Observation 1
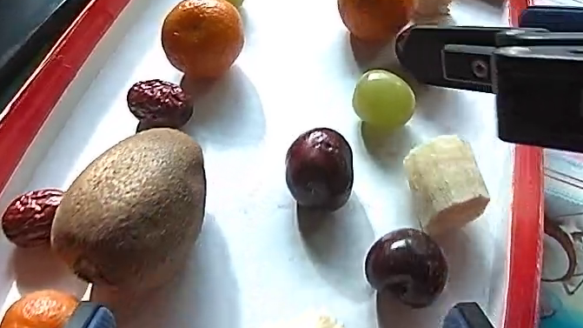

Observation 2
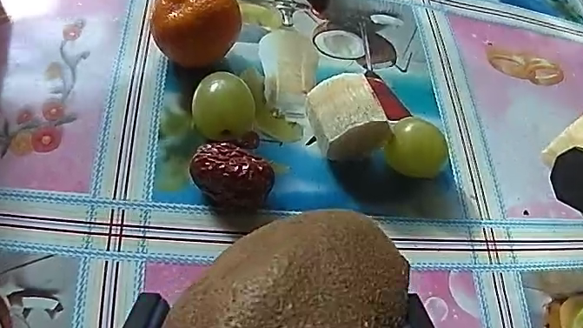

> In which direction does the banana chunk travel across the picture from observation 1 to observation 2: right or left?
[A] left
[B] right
A
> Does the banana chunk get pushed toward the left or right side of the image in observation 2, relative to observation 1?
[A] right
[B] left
B
